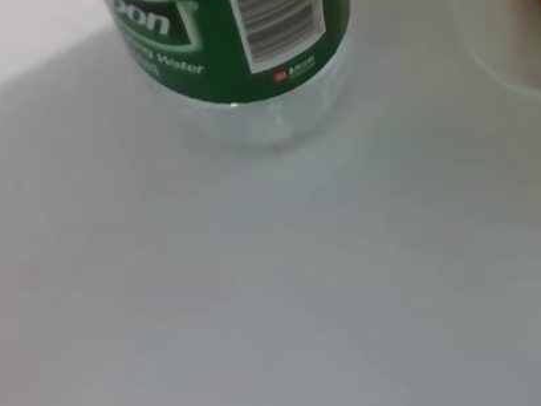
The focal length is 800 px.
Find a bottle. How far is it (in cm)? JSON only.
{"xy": [222, 15], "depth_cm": 16.6}
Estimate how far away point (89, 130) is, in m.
0.23
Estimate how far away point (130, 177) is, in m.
0.22
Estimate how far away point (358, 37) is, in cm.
23.7
